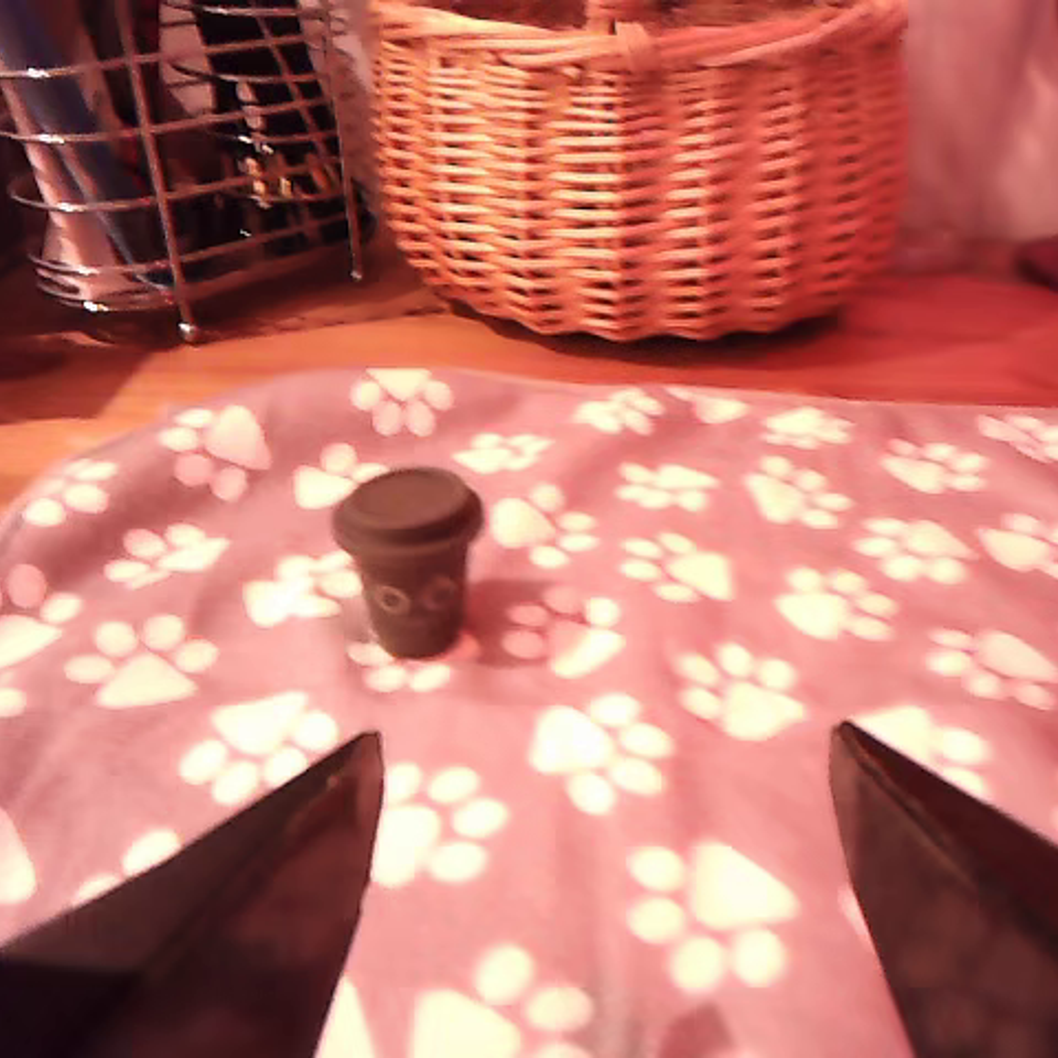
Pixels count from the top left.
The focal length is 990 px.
Does moving the paw-print cloth seen at (776, 662) to the image centre require decreasing its x-coordinate?
yes
If you stood in front of the camera looking at it, would the paw-print cloth seen at (776, 662) be on your right?
no
